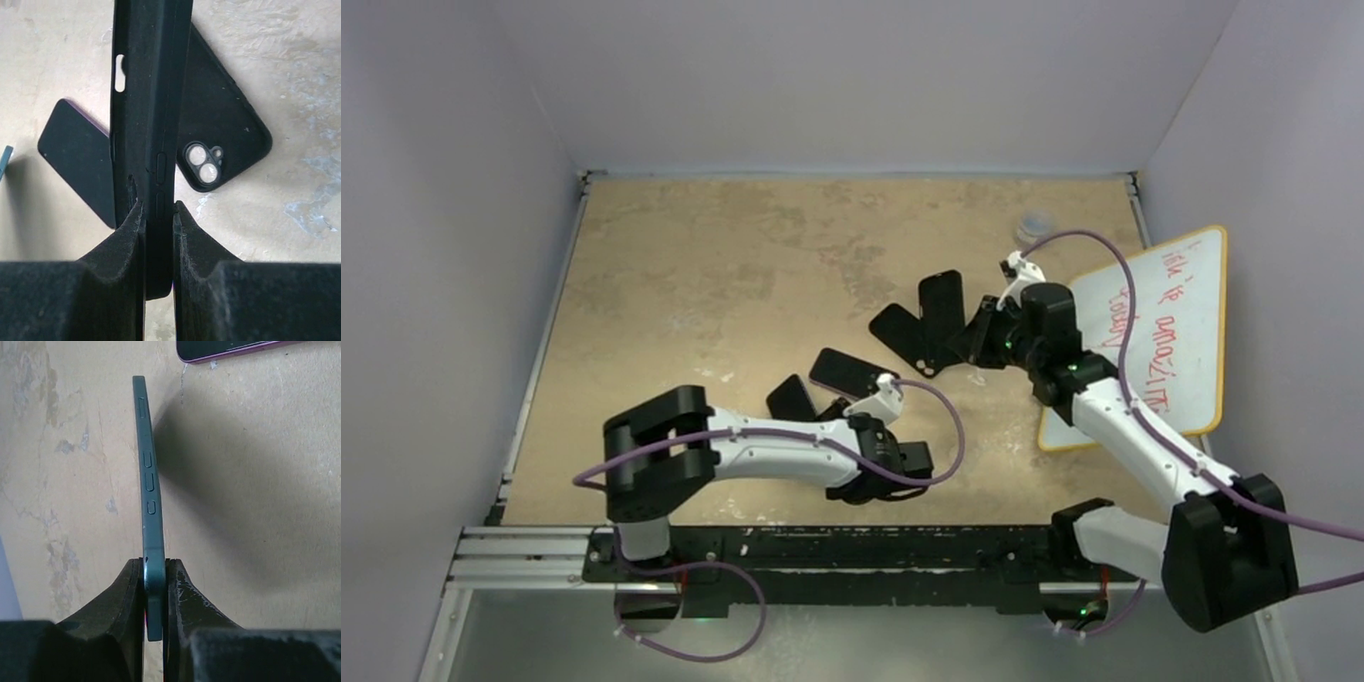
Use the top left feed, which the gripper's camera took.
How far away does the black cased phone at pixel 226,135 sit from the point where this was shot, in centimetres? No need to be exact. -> About 25 centimetres
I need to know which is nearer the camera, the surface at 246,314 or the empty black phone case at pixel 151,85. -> The surface at 246,314
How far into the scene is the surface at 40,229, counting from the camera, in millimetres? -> About 356 millimetres
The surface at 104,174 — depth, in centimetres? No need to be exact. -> About 30 centimetres
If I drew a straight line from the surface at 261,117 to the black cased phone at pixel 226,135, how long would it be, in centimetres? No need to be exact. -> About 3 centimetres
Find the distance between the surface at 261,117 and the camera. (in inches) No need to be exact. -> About 9 inches
